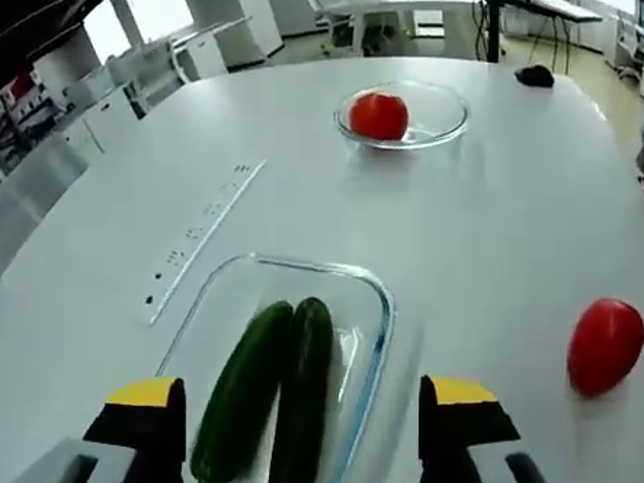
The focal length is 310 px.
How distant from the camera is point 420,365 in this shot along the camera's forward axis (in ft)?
0.699

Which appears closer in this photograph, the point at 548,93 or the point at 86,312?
the point at 86,312

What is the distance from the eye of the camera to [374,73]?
590 mm

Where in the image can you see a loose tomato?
(605, 344)

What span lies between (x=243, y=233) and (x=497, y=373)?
11.59 inches

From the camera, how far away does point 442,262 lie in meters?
0.268

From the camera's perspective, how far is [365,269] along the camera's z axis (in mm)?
282

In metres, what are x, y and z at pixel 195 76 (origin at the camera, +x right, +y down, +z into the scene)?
(-1.120, -1.486, 2.319)

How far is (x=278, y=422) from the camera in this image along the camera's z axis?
17.6 centimetres

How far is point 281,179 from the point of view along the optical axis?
1.303ft

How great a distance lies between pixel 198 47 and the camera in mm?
2222

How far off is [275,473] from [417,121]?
0.457m

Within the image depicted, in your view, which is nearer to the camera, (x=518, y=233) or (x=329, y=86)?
(x=518, y=233)

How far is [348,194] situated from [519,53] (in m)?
3.799

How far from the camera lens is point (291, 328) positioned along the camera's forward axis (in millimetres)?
224

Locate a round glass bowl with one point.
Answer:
(444, 117)

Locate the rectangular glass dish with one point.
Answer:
(367, 313)

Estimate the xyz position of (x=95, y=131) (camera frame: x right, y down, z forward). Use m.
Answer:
(-1.535, -0.743, 1.582)

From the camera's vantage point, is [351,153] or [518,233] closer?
[518,233]

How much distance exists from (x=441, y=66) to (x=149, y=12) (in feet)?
17.152
